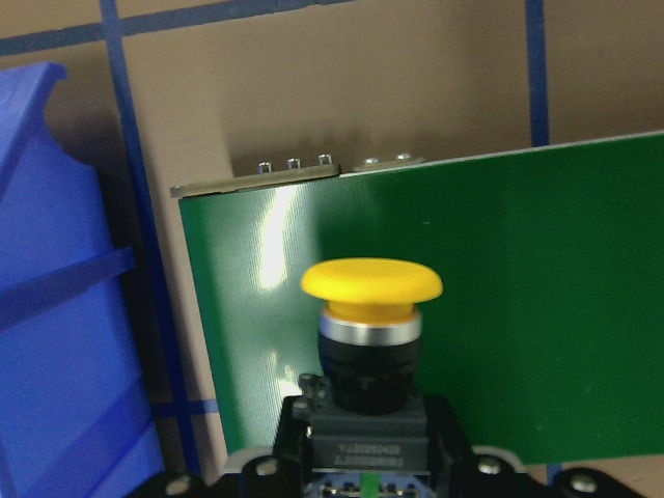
The yellow button: how long? No need to be exact. Tell me briefly.
Maybe 0.04 meters.
Depth estimate for the yellow button, please. No need to be exact. Answer in a sentence.
It's 0.14 meters away.
